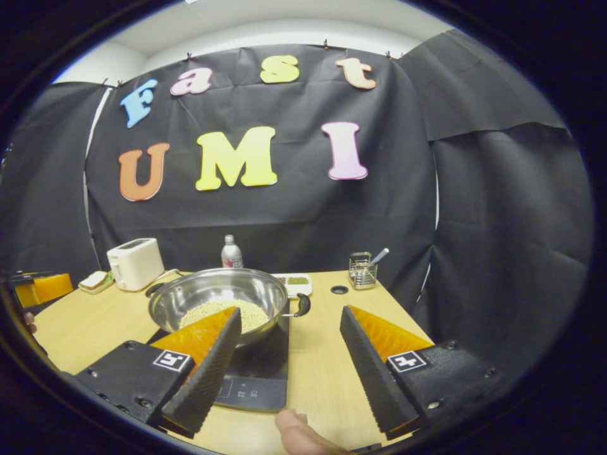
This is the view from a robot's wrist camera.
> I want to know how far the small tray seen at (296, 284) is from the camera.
Roughly 63.2 cm from the viewpoint.
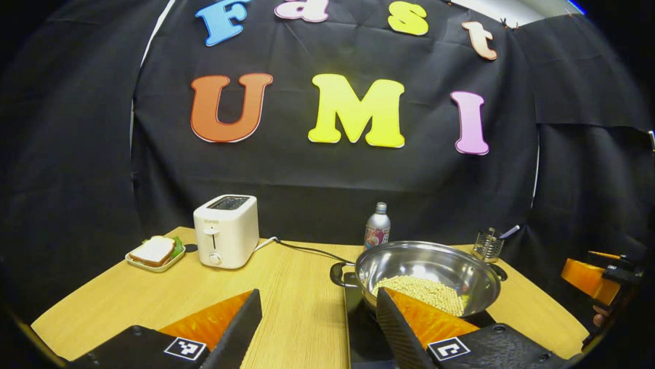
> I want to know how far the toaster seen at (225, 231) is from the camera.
Roughly 46.6 cm from the viewpoint.
